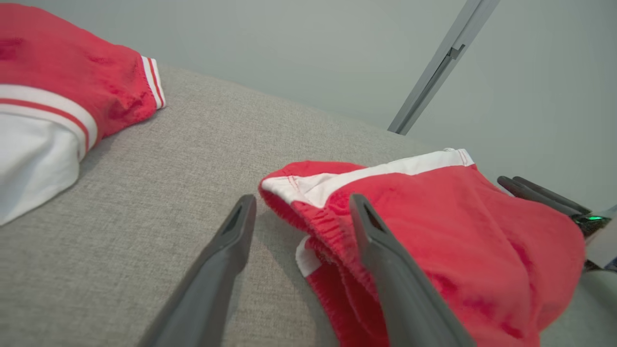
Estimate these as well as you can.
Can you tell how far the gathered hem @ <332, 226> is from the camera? 11.2 cm
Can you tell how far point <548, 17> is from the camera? 48.3 cm
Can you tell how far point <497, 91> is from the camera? 60.2 cm
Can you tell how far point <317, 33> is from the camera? 51.0 cm
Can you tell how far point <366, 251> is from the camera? 8.2 cm
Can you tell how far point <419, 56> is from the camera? 54.5 cm
